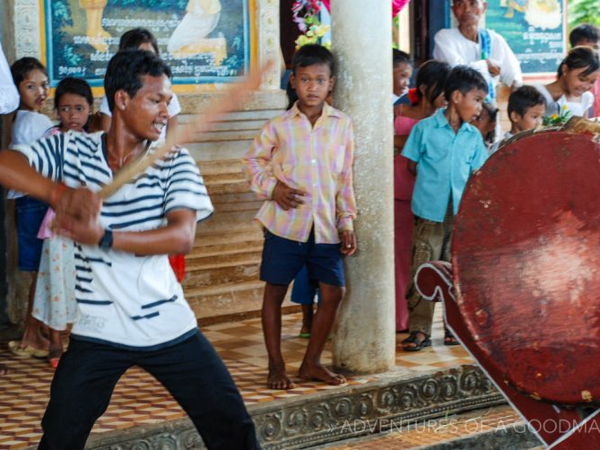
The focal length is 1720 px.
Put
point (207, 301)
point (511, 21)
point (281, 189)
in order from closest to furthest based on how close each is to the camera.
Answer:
1. point (281, 189)
2. point (207, 301)
3. point (511, 21)

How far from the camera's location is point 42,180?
16.5 ft

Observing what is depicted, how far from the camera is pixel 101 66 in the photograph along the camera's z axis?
36.2 feet

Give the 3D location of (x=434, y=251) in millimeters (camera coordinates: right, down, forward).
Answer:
(773, 152, 9890)

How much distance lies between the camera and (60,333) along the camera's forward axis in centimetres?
1042

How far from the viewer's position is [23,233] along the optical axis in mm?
9558

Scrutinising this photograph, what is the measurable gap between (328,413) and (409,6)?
24.7ft

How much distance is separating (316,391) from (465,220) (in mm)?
2751

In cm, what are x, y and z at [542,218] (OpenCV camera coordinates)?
(77, -2, 545)

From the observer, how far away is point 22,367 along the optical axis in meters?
9.36

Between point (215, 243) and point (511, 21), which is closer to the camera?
point (215, 243)

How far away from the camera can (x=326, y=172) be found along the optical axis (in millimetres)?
8489

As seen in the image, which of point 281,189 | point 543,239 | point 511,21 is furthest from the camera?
point 511,21

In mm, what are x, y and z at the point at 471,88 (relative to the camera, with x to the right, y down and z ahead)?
(959, -766, 9635)

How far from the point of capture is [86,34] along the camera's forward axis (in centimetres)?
1092

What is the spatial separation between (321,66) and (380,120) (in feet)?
1.85

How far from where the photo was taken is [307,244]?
27.8 ft

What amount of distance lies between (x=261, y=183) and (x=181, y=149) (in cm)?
313

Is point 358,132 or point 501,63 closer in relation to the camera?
point 358,132

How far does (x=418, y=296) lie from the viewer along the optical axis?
32.4ft

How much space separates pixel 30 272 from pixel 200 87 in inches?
84.4

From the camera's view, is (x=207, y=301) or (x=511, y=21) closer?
(x=207, y=301)

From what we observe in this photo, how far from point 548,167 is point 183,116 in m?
6.42
